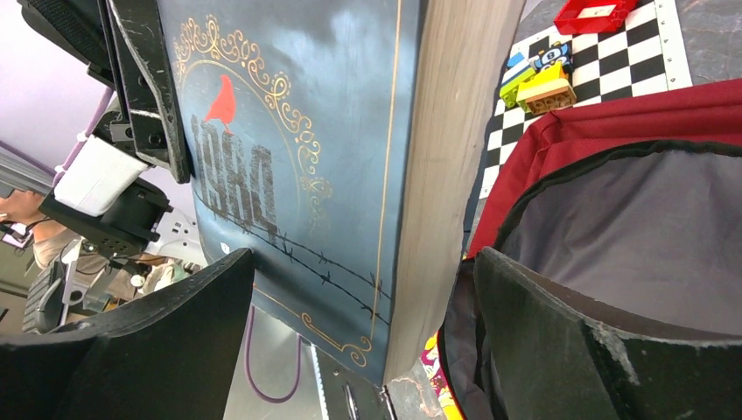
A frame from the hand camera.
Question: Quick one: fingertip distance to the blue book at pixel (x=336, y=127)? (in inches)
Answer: around 2.8 in

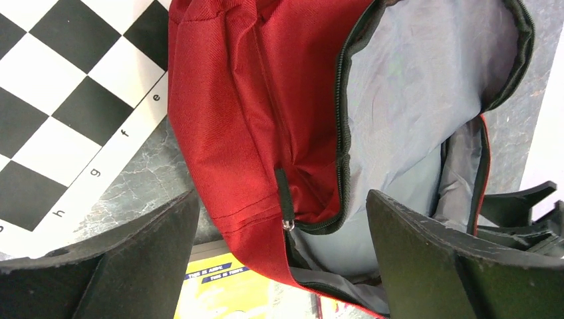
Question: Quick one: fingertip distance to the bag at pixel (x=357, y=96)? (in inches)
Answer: around 3.8 in

